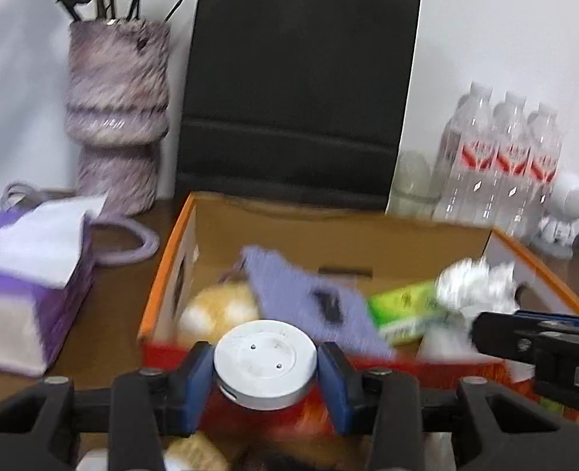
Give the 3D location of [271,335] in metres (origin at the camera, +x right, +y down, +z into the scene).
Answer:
(-0.006, 0.036, 0.157)

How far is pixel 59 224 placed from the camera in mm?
286

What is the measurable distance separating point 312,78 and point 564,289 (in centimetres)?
34.6

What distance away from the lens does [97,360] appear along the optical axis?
0.286 meters

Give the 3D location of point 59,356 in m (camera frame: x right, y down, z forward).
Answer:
(-0.167, 0.088, 0.279)

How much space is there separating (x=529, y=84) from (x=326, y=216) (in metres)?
0.441

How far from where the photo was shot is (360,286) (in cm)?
44.3

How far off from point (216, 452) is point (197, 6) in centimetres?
43.7

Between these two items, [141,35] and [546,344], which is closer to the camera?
[546,344]

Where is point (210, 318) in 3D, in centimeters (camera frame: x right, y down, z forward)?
(-4.9, 5.1, 26.4)

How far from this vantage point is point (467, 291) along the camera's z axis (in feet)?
1.004

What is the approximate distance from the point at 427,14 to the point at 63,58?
1.741ft

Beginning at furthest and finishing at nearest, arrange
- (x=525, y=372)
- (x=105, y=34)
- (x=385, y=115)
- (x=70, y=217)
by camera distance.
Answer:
(x=385, y=115), (x=105, y=34), (x=70, y=217), (x=525, y=372)

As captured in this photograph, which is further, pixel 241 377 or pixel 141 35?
pixel 141 35

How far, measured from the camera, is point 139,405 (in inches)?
3.27

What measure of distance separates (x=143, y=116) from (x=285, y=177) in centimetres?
18.4

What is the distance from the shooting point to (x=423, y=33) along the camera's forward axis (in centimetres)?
55.9

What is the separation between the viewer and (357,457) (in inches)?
9.41

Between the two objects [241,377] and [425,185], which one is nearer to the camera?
[241,377]

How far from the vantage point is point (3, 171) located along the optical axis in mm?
597

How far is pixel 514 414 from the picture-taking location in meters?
0.082

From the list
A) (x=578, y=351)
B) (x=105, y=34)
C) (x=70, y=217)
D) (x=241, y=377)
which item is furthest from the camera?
(x=105, y=34)

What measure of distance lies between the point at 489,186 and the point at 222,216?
1.335 feet
